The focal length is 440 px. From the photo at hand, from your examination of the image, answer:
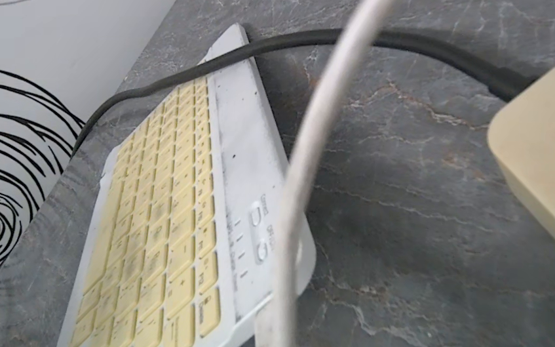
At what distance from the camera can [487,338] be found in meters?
0.137

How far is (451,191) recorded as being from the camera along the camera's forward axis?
165mm

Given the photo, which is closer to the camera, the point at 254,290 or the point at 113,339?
the point at 254,290

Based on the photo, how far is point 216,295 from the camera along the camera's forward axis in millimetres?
142

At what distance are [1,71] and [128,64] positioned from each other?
4.96 inches

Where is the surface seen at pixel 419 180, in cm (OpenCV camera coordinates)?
(5.6, 0.2, 17.5)

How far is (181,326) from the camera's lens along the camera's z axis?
5.77 inches

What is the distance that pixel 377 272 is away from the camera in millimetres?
169

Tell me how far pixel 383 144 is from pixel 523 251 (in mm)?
71

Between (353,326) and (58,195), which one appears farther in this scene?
(58,195)

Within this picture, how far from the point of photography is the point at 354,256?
178 millimetres

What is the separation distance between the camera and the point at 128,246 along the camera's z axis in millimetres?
215

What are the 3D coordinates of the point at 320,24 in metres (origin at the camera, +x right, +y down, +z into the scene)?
(0.026, -0.085, 0.267)

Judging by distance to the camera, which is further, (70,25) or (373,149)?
(70,25)

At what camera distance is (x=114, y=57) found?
1.615 feet

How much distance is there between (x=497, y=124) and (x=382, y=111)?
0.240 ft

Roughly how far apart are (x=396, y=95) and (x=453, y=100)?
0.091 ft
